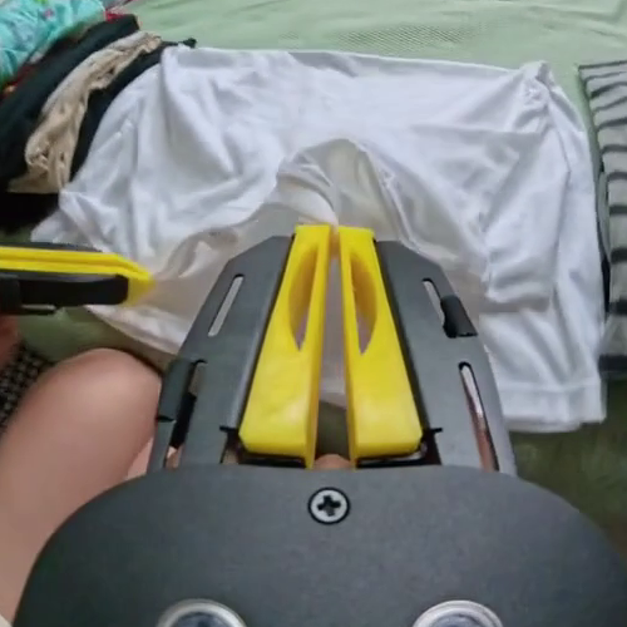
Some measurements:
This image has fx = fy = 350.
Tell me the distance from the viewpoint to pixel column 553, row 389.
20.0 cm
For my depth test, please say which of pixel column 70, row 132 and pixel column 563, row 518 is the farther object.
Pixel column 70, row 132
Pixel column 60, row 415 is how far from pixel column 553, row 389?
34.1 cm
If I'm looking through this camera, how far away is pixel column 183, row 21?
53.2 cm
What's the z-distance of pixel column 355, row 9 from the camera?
42.6 cm
